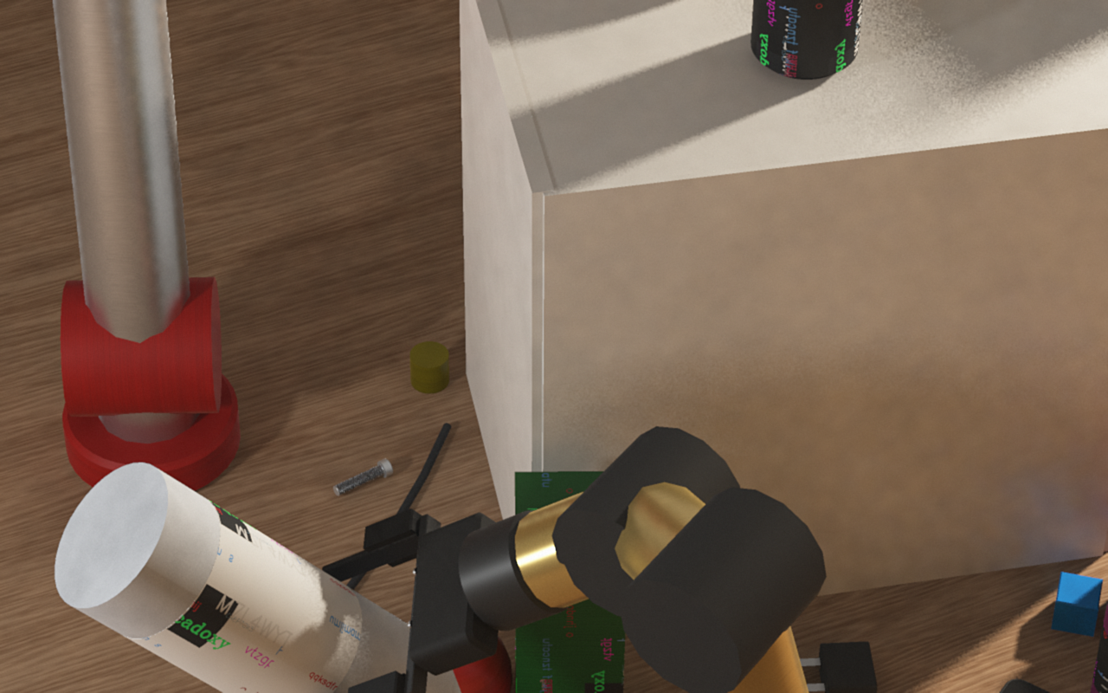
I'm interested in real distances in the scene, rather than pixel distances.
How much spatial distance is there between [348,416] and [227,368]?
4.08 inches

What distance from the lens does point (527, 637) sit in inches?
75.88

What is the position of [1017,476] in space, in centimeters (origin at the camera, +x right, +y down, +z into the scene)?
(30.9, 8.7, 204.8)

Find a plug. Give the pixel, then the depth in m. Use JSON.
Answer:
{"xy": [843, 668], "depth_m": 2.013}

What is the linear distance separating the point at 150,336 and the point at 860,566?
1.659ft

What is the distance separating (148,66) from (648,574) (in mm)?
647

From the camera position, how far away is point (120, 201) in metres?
2.018

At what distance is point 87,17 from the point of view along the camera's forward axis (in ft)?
6.360

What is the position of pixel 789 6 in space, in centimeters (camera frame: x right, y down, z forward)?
(14.1, -20.4, 184.2)

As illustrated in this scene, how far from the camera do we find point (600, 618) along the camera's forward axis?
1.916 m

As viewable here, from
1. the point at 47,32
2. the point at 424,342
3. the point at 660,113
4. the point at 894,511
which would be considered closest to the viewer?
the point at 660,113

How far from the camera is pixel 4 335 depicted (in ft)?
7.467

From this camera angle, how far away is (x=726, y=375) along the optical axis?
193.0 cm

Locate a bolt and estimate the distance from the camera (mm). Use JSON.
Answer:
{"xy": [364, 477], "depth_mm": 2158}

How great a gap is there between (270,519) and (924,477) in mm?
456

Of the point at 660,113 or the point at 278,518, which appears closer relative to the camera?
the point at 660,113

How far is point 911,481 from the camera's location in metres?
2.030

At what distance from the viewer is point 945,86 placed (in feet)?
6.167

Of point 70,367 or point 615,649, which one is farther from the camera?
point 70,367
